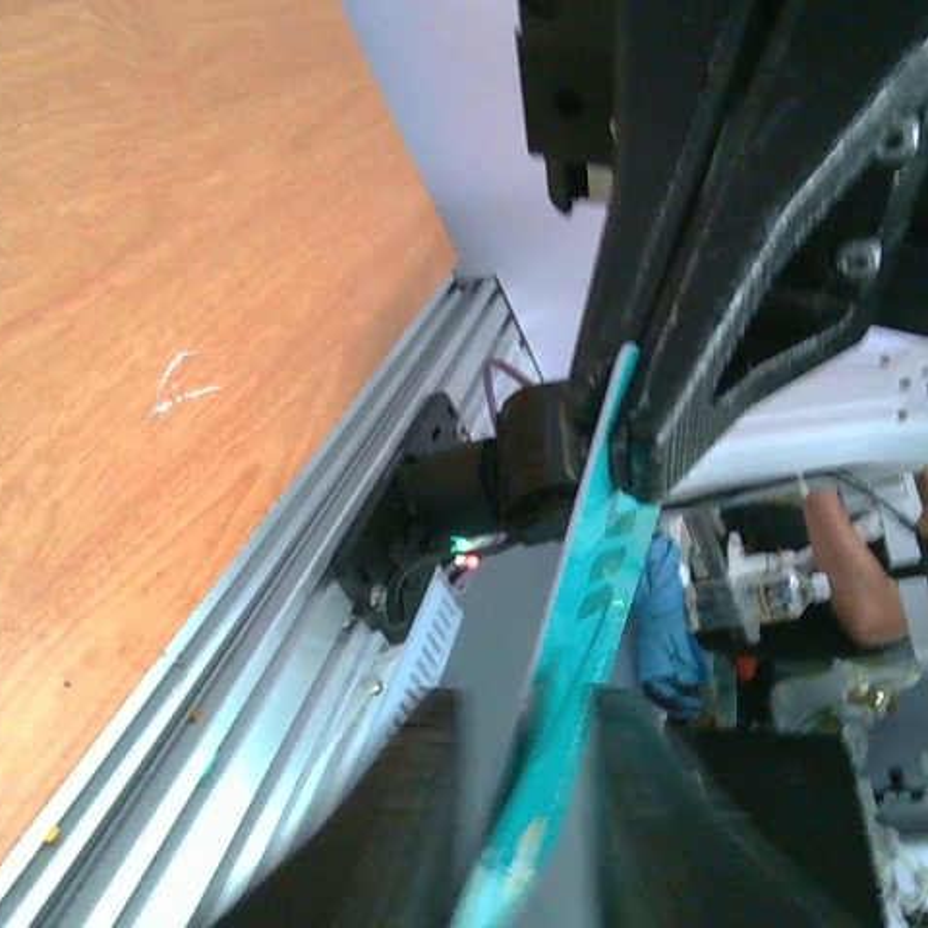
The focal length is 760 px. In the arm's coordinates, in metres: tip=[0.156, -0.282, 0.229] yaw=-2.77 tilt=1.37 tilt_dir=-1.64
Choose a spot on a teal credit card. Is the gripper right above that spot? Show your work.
Teal credit card: pixel (611, 526)
Where the gripper would land: (526, 726)
Gap right in the picture ≈ -0.007 m (as if seen from straight overhead; perspective puts the point's pixel right of the landing spot)
Gap up in the picture ≈ 0.022 m
Picture right, in the arm's axes = (cos(yaw), sin(yaw)) = (cos(-2.77), sin(-2.77)) = (-0.932, -0.363)
Picture up, in the arm's axes = (-sin(yaw), cos(yaw)) = (0.363, -0.932)
Move = gap right * picture right + gap up * picture up = -0.007 * (-0.932, -0.363) + 0.022 * (0.363, -0.932) = (0.015, -0.018) m
New position = tip + move = (0.156, -0.282) + (0.015, -0.018) = (0.171, -0.300) m
Distance to move = sqrt(0.015^2 + (-0.018)^2) = 0.023 m
Lined up (within 0.02 m)? 0.023 >= 0.02, so no
